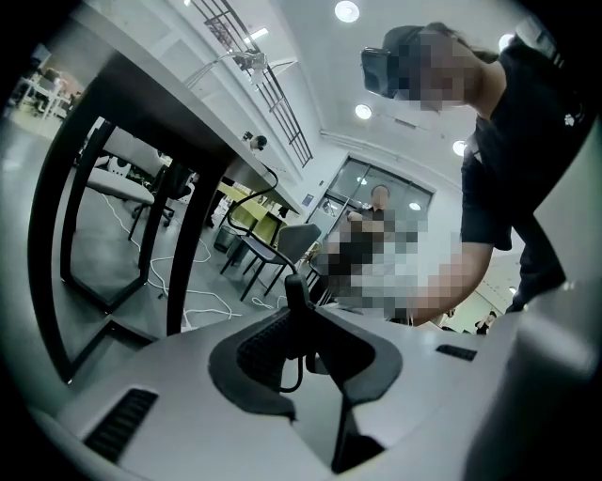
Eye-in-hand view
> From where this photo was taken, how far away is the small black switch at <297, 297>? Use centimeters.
around 10.7 cm
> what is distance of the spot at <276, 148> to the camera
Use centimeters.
around 360.9 cm
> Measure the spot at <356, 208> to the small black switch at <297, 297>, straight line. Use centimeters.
around 509.4 cm
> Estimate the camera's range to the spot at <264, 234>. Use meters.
around 2.008 m
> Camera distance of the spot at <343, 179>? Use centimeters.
around 502.8 cm
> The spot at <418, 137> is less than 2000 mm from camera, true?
no
